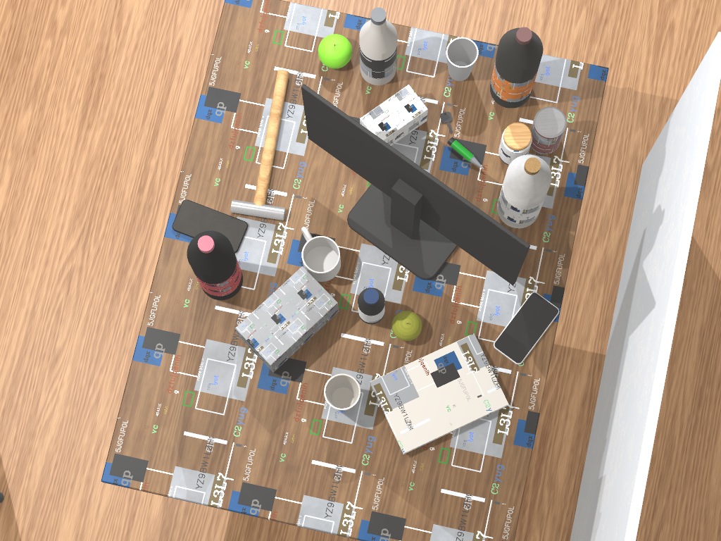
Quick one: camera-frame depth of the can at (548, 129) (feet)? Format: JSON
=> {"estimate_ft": 10.5}
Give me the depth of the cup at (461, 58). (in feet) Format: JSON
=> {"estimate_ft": 11.0}
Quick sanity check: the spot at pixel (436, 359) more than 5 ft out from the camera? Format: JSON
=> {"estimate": true}
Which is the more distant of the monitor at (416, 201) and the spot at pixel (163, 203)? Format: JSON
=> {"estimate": "spot at pixel (163, 203)"}
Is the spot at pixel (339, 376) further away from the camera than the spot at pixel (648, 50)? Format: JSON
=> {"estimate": false}
